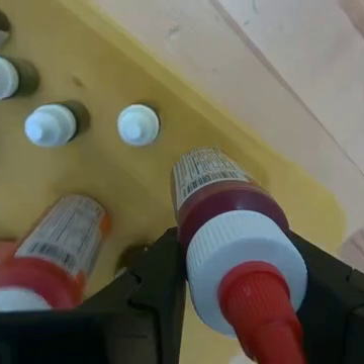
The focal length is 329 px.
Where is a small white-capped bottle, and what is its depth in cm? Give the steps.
Position in the image: (51, 123)
Edges: (53, 103), (61, 145)
Apparent span = √((61 - 53)² + (145 - 103)²) = 43 px
Physical span ≈ 1.8 cm
Distance from the camera = focal length × physical span / apparent span = 329 × 1.8 / 43 = 13.8 cm
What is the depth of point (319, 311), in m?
0.070
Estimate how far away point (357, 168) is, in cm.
19.5
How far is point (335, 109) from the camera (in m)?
0.183
